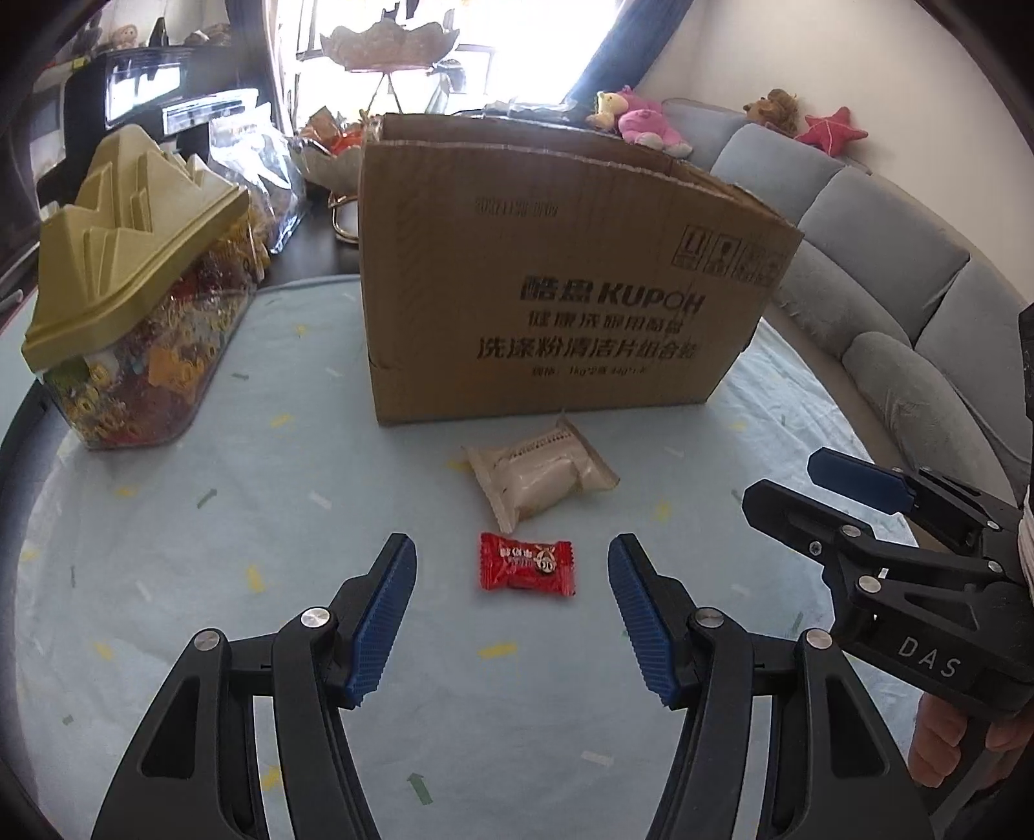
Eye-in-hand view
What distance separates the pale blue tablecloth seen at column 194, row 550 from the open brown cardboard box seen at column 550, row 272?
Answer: ~21.5 centimetres.
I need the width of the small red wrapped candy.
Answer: ~2.1 centimetres.
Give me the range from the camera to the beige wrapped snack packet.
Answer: ~18.0 centimetres.
